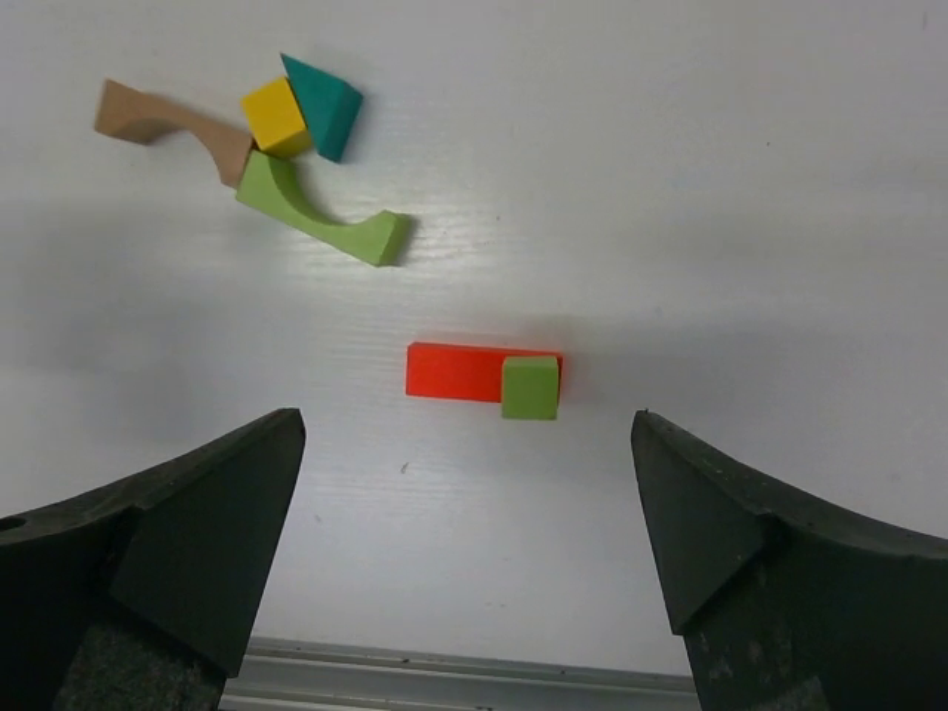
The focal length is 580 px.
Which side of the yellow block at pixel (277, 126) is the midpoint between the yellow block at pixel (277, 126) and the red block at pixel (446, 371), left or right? right
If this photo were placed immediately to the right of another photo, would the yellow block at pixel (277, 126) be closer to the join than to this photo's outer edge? yes
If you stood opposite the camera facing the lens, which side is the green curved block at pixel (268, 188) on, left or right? right
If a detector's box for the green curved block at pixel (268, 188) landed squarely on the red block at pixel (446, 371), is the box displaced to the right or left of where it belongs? right
